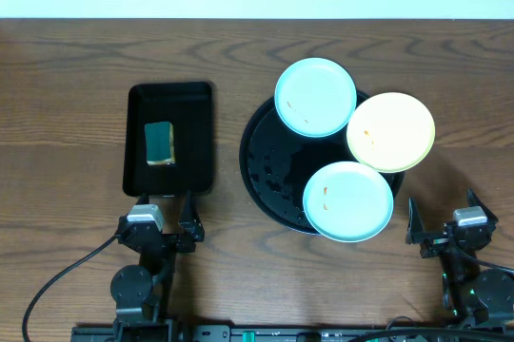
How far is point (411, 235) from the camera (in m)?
0.703
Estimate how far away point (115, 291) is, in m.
0.585
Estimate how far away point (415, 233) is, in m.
0.699
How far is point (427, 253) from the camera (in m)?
0.718
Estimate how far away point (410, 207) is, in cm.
75.7
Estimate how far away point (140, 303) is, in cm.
57.8
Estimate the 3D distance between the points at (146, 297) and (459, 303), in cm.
46.2
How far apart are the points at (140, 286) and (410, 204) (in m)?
0.457
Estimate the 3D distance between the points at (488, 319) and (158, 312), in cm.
46.9
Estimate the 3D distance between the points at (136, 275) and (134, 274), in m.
0.004
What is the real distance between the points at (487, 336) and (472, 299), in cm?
7.4
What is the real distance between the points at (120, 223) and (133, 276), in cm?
13.8
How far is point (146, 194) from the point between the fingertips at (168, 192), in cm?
4.0
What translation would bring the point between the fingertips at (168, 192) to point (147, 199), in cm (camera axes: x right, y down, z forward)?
-3.9, 1.2, 0.4
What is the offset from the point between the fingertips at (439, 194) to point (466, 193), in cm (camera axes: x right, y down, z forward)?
4.8, -0.2, -0.1
